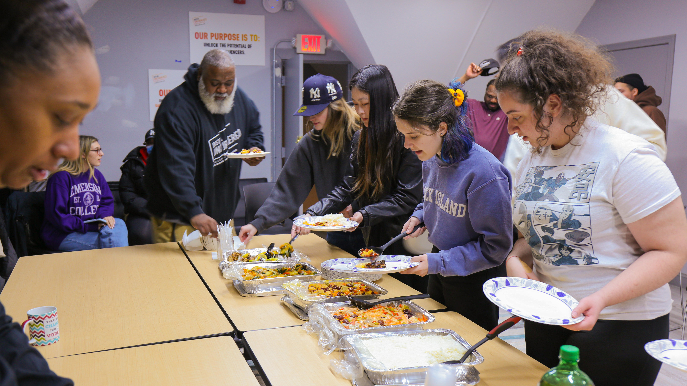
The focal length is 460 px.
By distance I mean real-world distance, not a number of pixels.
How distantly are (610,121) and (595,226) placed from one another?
3.21 ft

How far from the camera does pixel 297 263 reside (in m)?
2.00

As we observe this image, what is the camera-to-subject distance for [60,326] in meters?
1.49

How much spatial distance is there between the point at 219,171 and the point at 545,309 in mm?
2275

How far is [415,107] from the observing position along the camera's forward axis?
160 centimetres

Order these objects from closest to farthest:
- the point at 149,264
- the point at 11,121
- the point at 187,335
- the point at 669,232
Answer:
the point at 11,121 < the point at 669,232 < the point at 187,335 < the point at 149,264

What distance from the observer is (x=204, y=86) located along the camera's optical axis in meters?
2.65

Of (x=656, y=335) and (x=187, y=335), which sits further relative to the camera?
(x=187, y=335)

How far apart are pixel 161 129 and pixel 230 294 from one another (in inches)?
49.0

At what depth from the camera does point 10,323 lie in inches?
27.2

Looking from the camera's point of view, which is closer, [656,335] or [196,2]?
[656,335]

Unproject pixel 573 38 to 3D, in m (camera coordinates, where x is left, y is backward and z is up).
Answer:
(-0.67, -1.33, 0.45)

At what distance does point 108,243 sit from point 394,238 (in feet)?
8.88

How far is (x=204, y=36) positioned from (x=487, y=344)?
5.08 meters

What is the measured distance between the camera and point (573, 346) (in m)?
1.04

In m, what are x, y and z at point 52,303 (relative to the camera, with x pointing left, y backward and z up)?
(1.09, -1.70, -0.41)

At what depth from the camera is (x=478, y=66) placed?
14.4 ft

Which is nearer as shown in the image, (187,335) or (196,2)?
(187,335)

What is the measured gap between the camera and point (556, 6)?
460 cm

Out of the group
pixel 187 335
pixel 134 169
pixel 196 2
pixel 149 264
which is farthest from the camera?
pixel 196 2

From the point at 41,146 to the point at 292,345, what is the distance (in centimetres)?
97

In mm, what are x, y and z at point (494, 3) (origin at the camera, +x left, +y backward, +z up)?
(-1410, -4250, 1773)

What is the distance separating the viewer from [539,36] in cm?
130
